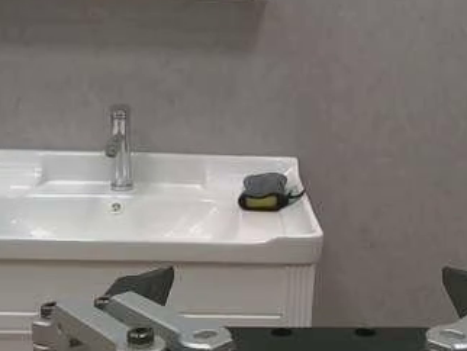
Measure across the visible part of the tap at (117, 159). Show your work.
Physical size ≈ 19.6 cm
Edge pixels: (116, 105), (119, 190)
Size in the image = √((119 − 116)² + (190 − 105)²) = 85 px
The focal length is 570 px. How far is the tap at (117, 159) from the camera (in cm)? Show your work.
Distance = focal length × physical size ÷ size in the image = 570 × 19.6 ÷ 85 = 131.4 cm
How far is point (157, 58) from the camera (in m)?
1.312
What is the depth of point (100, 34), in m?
1.290
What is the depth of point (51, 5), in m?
1.269
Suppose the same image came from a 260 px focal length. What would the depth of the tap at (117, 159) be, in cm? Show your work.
Distance = focal length × physical size ÷ size in the image = 260 × 19.6 ÷ 85 = 60.0 cm
